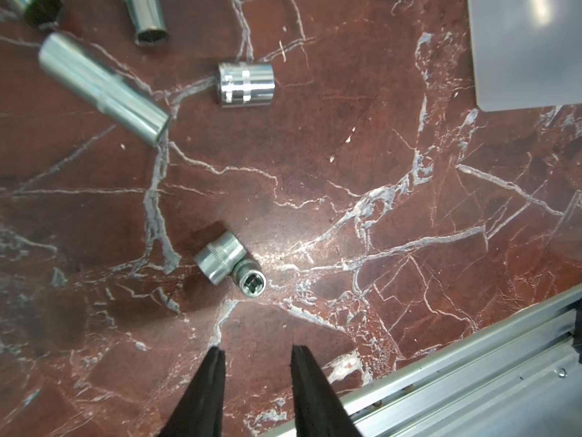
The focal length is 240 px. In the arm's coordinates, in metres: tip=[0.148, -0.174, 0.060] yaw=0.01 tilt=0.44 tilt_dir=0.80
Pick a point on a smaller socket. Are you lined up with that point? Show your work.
Smaller socket: at (249, 278)
Spot straight below the gripper: (230, 295)
Gap right in the image ~ 0.006 m
Gap up in the image ~ 0.018 m
Image right, in the arm's axes = (cos(yaw), sin(yaw)) = (cos(0.01), sin(0.01)) = (1.000, 0.010)
Image up, in the arm's axes = (-sin(yaw), cos(yaw)) = (-0.010, 1.000)
Move = gap right * image right + gap up * image up = 0.006 * (1.000, 0.010) + 0.018 * (-0.010, 1.000) = (0.006, 0.018) m
New position = tip + move = (0.148, -0.174) + (0.006, 0.018) = (0.154, -0.156) m
Length of the move = sqrt(0.006**2 + 0.018**2) = 0.019 m
Lined up (within 0.02 m)? 0.019 < 0.02, so yes
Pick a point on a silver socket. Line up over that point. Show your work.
Silver socket: at (220, 255)
Spot straight below the gripper: (230, 295)
Gap right in the image ~ -0.008 m
Gap up in the image ~ 0.029 m
Image right, in the arm's axes = (cos(yaw), sin(yaw)) = (cos(0.01), sin(0.01)) = (1.000, 0.010)
Image up, in the arm's axes = (-sin(yaw), cos(yaw)) = (-0.010, 1.000)
Move = gap right * image right + gap up * image up = -0.008 * (1.000, 0.010) + 0.029 * (-0.010, 1.000) = (-0.008, 0.029) m
New position = tip + move = (0.148, -0.174) + (-0.008, 0.029) = (0.140, -0.145) m
Length of the move = sqrt((-0.008)**2 + 0.029**2) = 0.030 m
Lined up before the move (within 0.02 m)? 0.030 >= 0.02, so no
